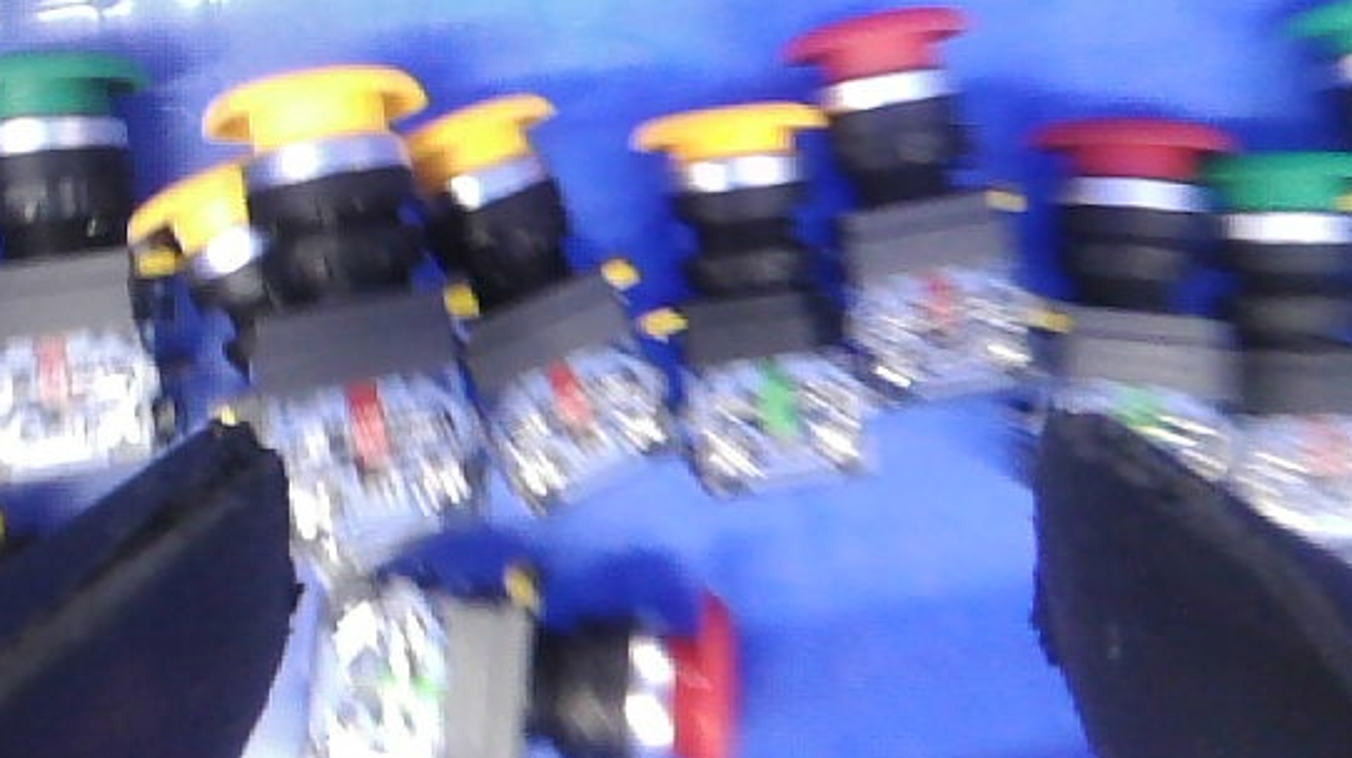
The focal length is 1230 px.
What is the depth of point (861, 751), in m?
0.263
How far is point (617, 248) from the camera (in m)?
0.269
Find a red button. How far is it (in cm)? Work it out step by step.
Pixel: (889, 41)
Endpoints: (786, 58), (959, 33)
Size in the image = √((959 − 786)² + (58 − 33)²) = 175 px
Physical size ≈ 3.5 cm
Distance from the camera = focal length × physical size ÷ size in the image = 1230 × 3.5 ÷ 175 = 24.6 cm
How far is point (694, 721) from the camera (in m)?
0.231
